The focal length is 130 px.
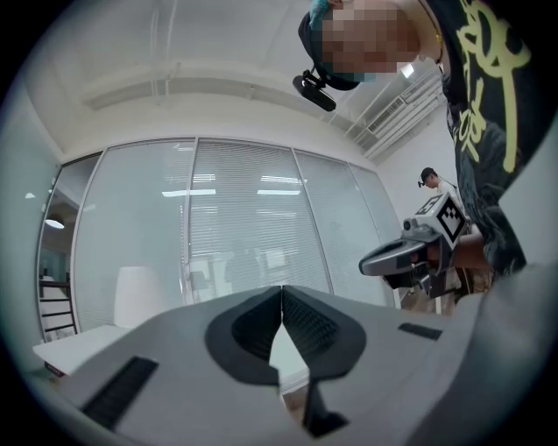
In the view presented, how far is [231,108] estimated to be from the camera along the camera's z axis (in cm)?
109.6

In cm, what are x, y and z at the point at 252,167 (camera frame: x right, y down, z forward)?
(-19.8, -41.5, 93.8)

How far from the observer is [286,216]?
89.8 centimetres

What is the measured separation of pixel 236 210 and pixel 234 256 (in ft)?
0.924

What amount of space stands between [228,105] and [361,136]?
1911 millimetres

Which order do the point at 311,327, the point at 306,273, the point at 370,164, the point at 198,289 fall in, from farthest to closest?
1. the point at 370,164
2. the point at 306,273
3. the point at 198,289
4. the point at 311,327

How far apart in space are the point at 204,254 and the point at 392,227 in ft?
6.551

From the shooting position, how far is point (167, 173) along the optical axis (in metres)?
0.737

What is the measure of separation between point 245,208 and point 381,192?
1793mm

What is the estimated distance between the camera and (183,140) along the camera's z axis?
84.2 centimetres

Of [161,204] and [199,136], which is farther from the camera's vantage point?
[199,136]

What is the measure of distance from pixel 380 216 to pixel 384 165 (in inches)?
38.20

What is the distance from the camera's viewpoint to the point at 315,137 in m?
1.357

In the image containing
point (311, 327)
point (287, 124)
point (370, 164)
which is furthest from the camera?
point (370, 164)

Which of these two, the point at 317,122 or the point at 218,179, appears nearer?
the point at 218,179

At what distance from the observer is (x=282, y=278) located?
2.498 ft

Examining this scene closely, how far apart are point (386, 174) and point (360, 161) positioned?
1.663 feet

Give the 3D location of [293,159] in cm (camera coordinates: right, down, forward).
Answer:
(13.1, -57.1, 110.1)

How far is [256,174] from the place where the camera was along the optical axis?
92.8cm

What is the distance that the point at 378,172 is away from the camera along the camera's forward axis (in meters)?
1.692

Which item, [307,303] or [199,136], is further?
[199,136]

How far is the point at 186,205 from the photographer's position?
729 millimetres

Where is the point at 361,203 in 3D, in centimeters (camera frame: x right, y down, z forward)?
(86.4, -20.4, 124.2)
